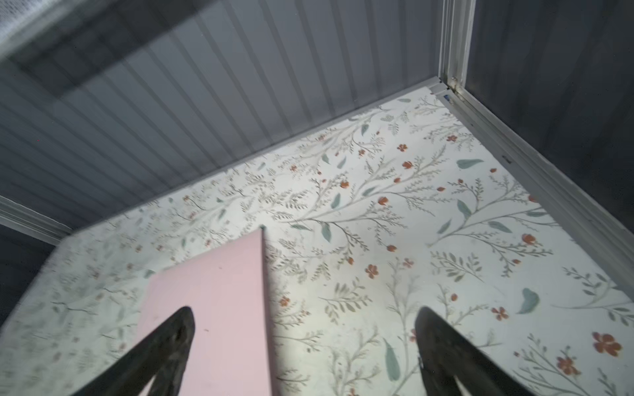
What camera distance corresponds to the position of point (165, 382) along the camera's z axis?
7.8 centimetres

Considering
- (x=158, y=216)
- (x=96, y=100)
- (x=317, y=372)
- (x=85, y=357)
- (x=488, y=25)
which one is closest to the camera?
(x=317, y=372)

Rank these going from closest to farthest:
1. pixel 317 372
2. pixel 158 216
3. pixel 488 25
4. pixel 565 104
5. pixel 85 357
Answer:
1. pixel 317 372
2. pixel 565 104
3. pixel 488 25
4. pixel 85 357
5. pixel 158 216

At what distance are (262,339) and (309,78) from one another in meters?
0.452

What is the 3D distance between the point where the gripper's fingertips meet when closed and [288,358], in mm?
226

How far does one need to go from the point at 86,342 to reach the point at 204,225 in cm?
28.0

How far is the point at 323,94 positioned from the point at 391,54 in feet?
0.509

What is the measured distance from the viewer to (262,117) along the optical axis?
528 mm

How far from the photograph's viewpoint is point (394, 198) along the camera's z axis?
1.117 ft

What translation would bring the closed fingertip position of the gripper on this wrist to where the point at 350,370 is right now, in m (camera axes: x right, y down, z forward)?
(0.050, 0.131, 0.147)

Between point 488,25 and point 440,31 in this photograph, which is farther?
point 440,31

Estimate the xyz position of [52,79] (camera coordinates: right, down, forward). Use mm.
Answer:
(-491, -207, 430)

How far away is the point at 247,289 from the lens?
34.5 centimetres

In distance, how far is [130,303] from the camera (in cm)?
42.7

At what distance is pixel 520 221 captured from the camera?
0.850 feet

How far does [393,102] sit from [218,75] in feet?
1.198

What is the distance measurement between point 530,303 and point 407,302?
112 millimetres

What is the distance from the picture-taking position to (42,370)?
16.28 inches

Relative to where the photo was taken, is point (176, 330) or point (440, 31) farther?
point (440, 31)

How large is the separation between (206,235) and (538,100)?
58.6cm

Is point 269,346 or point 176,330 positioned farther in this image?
point 269,346

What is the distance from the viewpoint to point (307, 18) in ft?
1.310

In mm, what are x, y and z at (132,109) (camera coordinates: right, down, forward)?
(-380, -171, 487)

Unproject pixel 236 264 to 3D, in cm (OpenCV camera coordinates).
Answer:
(-11.8, 11.4, 38.1)

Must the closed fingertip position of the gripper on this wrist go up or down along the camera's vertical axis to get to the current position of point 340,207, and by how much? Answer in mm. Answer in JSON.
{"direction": "up", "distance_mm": 29}

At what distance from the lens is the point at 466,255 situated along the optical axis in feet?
0.858

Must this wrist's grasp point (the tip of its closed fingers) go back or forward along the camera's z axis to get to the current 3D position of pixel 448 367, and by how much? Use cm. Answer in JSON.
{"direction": "back", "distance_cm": 1.7}
